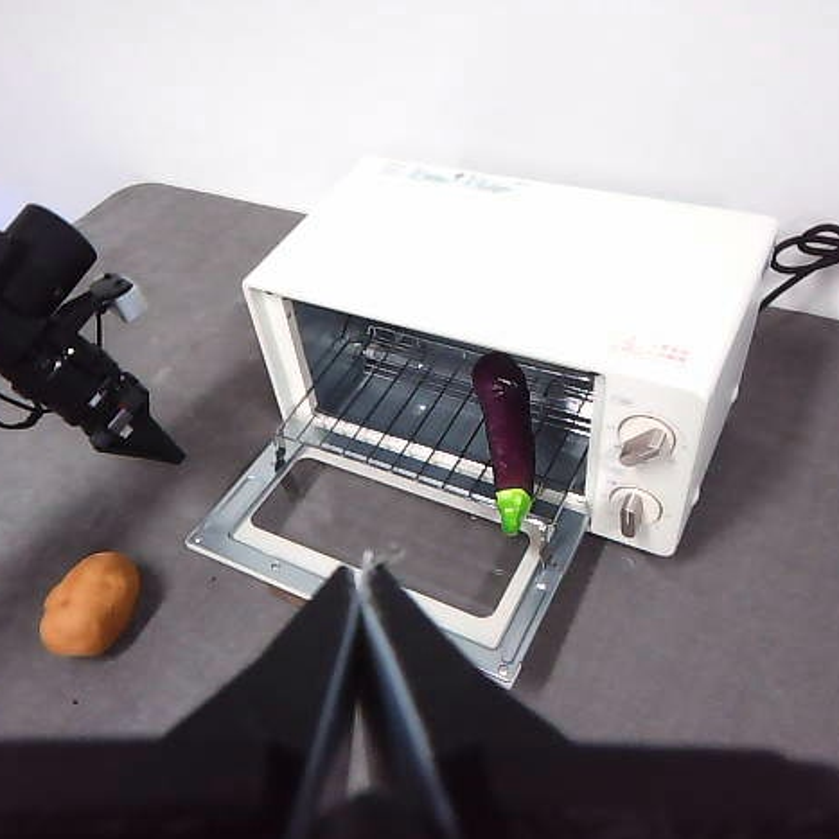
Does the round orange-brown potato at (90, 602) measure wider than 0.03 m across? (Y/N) Y.
